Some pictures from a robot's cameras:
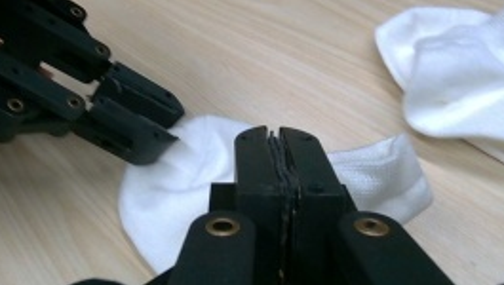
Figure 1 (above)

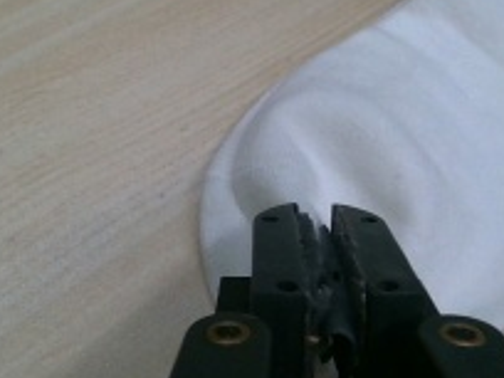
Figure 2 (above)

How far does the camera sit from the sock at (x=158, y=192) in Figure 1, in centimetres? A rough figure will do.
18cm.

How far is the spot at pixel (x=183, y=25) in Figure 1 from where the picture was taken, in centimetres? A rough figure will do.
26cm.

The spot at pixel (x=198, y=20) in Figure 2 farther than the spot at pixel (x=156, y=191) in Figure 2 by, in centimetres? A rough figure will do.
3cm.

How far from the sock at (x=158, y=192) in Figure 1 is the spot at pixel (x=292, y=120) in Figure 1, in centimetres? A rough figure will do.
7cm.

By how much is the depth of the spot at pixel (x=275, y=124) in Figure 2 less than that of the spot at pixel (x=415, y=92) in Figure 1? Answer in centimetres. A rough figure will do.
6cm.

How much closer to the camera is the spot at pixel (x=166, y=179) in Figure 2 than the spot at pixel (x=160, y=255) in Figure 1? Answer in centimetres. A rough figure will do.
4cm.

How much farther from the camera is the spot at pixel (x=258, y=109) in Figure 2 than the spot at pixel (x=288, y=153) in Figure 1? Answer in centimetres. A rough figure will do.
5cm.

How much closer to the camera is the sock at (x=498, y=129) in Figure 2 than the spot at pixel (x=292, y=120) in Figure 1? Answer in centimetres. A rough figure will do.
6cm.

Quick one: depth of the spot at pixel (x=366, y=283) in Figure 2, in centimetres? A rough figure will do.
7cm.

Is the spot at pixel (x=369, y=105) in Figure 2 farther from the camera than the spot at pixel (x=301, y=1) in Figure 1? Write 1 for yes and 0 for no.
0

